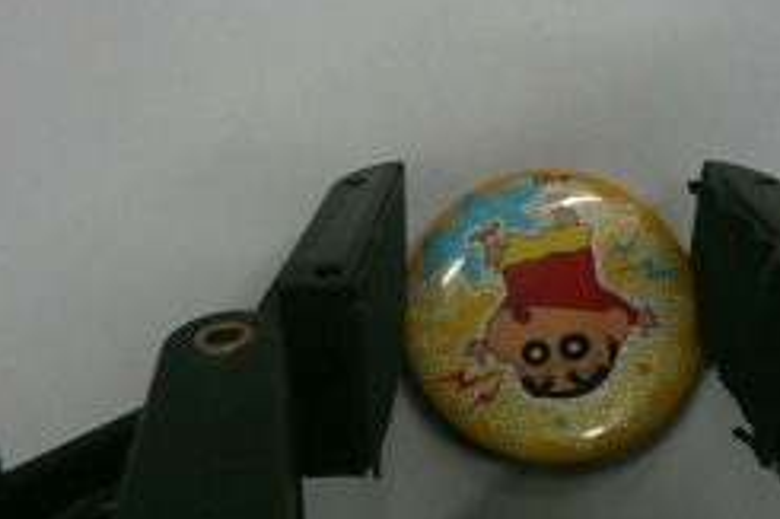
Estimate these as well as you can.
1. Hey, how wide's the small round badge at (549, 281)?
Roughly 3.7 centimetres
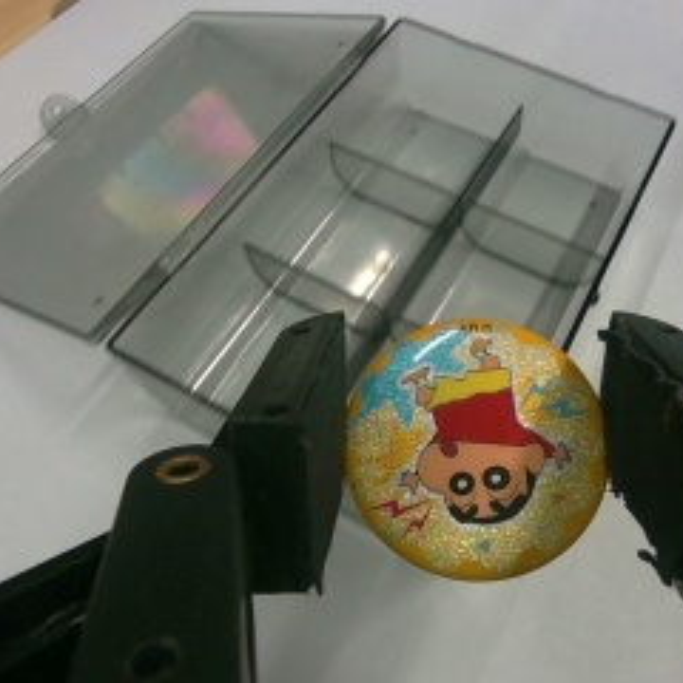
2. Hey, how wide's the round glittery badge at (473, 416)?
Roughly 3.7 centimetres
